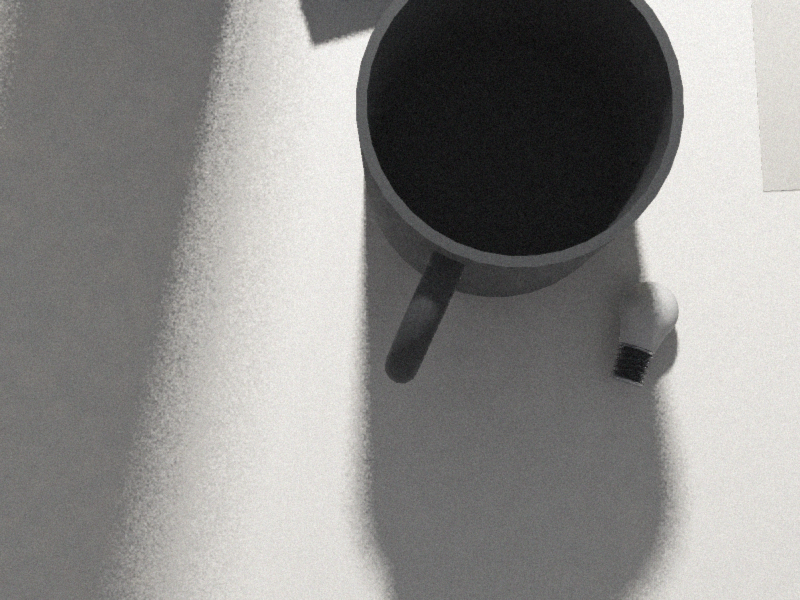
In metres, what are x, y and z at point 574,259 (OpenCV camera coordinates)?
(0.047, -0.011, 0.432)

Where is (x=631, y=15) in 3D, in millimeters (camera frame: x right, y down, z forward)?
(63, -78, 439)

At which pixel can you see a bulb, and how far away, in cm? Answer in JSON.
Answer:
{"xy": [643, 328], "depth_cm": 51.6}

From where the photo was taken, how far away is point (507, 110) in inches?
21.04

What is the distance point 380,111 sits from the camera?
20.27 inches

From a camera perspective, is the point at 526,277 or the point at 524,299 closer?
the point at 526,277

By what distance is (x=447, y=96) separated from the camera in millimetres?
535

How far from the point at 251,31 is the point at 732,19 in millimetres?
162

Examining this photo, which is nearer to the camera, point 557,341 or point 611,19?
point 611,19

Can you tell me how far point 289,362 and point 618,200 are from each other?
4.75 inches

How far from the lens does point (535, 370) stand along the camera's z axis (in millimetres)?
532

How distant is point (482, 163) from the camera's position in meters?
0.533

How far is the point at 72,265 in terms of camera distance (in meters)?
0.535

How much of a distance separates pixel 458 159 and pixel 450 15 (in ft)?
0.207

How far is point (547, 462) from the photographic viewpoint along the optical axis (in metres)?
0.530

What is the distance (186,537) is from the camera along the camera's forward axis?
0.528 m

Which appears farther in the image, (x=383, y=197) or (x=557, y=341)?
(x=557, y=341)

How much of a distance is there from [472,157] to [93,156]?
0.417 ft
